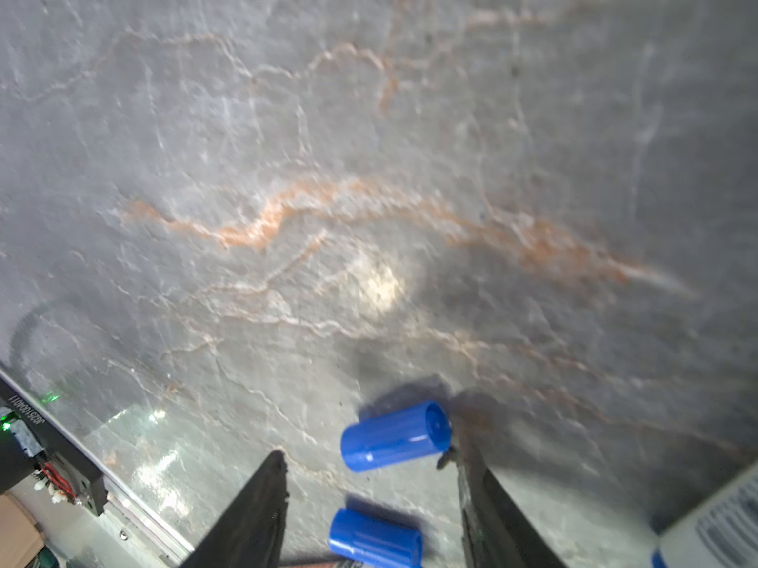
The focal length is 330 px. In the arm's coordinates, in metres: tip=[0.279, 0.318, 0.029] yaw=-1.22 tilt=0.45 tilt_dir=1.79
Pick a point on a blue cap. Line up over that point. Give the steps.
Blue cap: at (397, 437)
Where the gripper would land: (377, 451)
Offset right in the image ≈ 0.006 m
Offset up in the image ≈ 0.006 m
Image right, in the arm's axes = (cos(yaw), sin(yaw)) = (cos(-1.22), sin(-1.22)) = (0.344, -0.939)
Image up, in the arm's axes = (-sin(yaw), cos(yaw)) = (0.939, 0.344)
Move = offset right · image right + offset up · image up = 0.006 · (0.344, -0.939) + 0.006 · (0.939, 0.344) = (0.008, -0.004) m
Goal = tip + move = (0.279, 0.318) + (0.008, -0.004) = (0.287, 0.314) m
Length of the move = √(0.008² + (-0.004)²) = 0.009 m
Lined up before the move (within 0.02 m)? 0.009 < 0.02, so yes
